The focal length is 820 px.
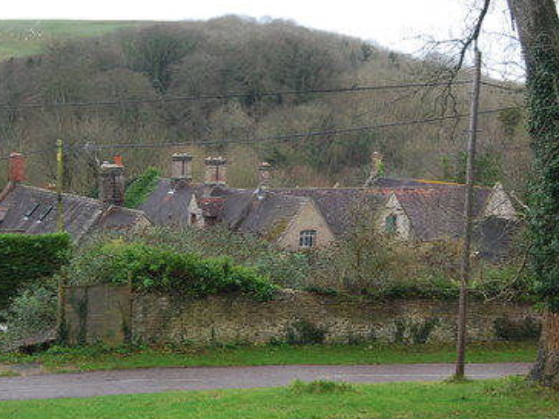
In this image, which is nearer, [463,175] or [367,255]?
[367,255]

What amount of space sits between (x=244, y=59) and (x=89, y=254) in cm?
4522

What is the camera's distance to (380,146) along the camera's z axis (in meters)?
60.4

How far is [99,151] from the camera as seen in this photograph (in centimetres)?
5184

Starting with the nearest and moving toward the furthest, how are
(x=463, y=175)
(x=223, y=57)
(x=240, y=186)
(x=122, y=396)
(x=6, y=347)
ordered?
1. (x=122, y=396)
2. (x=6, y=347)
3. (x=463, y=175)
4. (x=240, y=186)
5. (x=223, y=57)

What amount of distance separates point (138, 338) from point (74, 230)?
56.5ft

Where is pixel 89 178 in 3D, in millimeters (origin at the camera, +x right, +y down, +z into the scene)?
(-12190, -1982, 52574)

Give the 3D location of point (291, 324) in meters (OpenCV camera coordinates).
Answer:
(0.34, 3.39, 24.35)

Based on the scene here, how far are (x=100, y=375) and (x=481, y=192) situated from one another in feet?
85.9

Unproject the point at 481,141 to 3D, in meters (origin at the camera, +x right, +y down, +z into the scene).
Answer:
(9.87, -3.31, 39.99)

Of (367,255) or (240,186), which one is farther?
(240,186)

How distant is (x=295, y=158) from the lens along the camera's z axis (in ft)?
196

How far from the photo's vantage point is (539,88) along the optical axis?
12.7 meters

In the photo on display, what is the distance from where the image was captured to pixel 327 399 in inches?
524

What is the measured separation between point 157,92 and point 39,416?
52.7m

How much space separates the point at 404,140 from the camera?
195ft

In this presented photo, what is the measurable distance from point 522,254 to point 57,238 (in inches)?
653

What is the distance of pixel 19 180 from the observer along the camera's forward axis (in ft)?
160

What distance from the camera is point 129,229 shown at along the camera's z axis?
103 feet

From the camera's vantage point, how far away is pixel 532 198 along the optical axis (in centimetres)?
1354

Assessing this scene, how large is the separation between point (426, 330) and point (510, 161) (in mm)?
8782

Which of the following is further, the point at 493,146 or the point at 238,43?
the point at 238,43

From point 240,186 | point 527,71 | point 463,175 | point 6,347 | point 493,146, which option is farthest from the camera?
point 240,186
